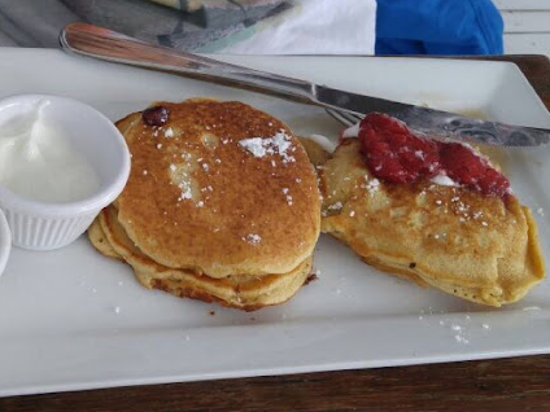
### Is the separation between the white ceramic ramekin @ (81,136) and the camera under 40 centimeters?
nope

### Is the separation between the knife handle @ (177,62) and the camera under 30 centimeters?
nope

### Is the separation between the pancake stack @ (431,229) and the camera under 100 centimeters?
yep

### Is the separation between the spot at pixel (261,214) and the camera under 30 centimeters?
nope

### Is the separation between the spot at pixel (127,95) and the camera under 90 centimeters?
yep

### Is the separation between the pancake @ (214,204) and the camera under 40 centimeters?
nope

